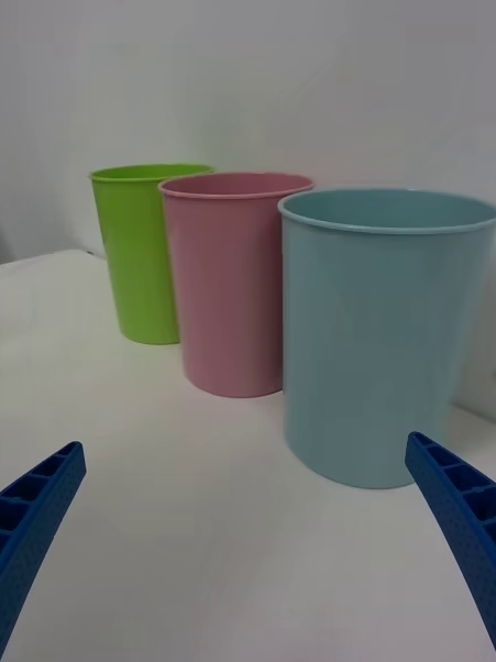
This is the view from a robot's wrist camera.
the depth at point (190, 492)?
I'd estimate 14.4 in.
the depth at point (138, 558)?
I'd estimate 12.3 in.
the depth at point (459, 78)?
I'd estimate 14.2 in.
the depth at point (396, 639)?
I'd estimate 10.2 in.
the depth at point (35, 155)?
I'd estimate 39.9 in.
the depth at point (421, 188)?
I'd estimate 16.3 in.
